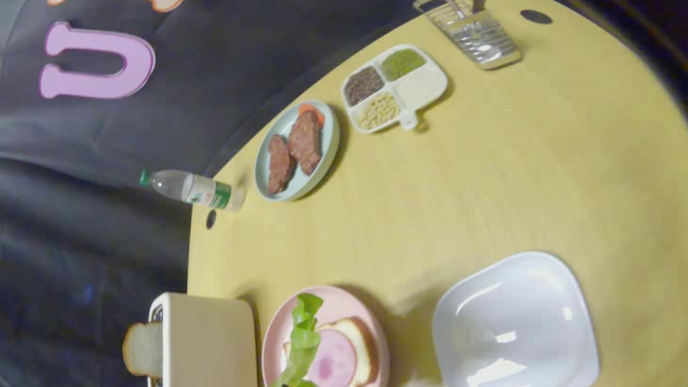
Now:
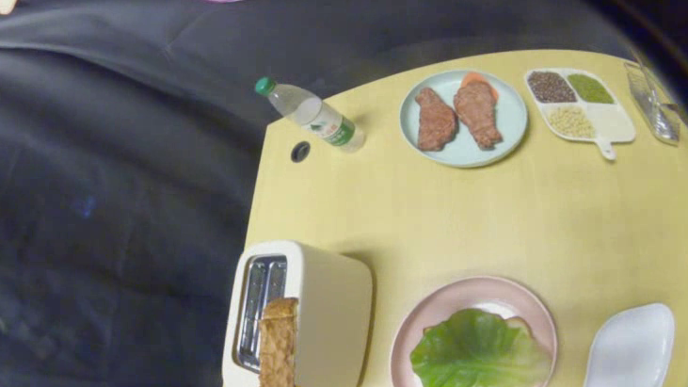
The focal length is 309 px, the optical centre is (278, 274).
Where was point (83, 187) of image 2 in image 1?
[57, 275]
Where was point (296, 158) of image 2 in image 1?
[209, 226]
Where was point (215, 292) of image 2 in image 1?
hidden
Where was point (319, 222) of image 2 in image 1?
[223, 276]
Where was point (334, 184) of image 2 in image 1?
[229, 240]
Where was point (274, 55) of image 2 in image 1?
[178, 137]
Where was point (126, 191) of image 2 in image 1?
[92, 275]
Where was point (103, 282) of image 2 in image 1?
[86, 350]
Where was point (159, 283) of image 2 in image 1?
hidden
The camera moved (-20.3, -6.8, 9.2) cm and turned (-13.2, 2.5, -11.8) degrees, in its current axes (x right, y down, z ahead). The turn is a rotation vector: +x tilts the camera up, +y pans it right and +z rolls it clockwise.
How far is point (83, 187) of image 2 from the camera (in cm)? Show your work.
In image 1: (57, 275)
Lens distortion: too large to triangulate
Estimated depth ≈ 62.6 cm
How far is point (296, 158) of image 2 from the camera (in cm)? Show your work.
In image 1: (209, 226)
Lens distortion: too large to triangulate
Estimated depth ≈ 62.9 cm
